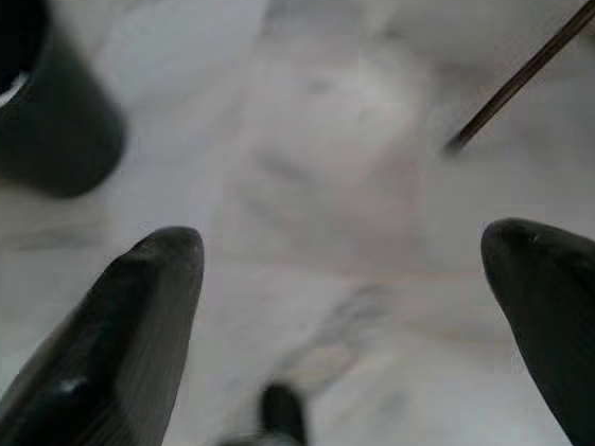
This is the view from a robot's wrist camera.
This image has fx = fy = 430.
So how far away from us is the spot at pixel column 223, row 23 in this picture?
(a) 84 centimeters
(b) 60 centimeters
a
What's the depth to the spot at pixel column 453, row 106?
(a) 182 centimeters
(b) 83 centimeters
b
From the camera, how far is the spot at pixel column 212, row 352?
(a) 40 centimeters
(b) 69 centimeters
b
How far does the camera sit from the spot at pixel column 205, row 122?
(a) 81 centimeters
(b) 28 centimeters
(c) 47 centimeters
a
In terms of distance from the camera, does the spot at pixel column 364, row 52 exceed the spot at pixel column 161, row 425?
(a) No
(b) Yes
b
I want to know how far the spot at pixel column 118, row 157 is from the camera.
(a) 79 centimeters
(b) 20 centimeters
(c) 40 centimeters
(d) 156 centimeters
a
